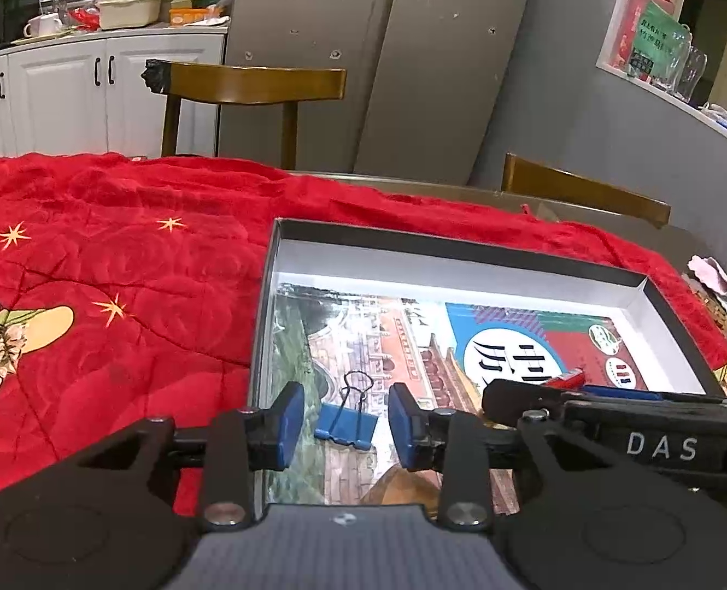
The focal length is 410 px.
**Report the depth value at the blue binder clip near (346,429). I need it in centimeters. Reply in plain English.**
From where the picture was taken, the blue binder clip near (346,429) is about 17.8 cm away.

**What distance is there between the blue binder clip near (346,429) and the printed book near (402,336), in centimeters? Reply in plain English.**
Measured point to point, the blue binder clip near (346,429) and the printed book near (402,336) are 7.2 cm apart.

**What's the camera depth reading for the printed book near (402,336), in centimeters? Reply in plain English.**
Along the camera's viewing axis, the printed book near (402,336) is 23.3 cm out.

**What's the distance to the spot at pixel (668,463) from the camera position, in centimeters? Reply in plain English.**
Seen from the camera, the spot at pixel (668,463) lies at a depth of 8.6 cm.

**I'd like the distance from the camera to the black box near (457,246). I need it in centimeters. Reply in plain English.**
In this image, the depth of the black box near (457,246) is roughly 26.6 cm.

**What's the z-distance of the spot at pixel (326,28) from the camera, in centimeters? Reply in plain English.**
The camera's distance to the spot at pixel (326,28) comes out to 99.5 cm.

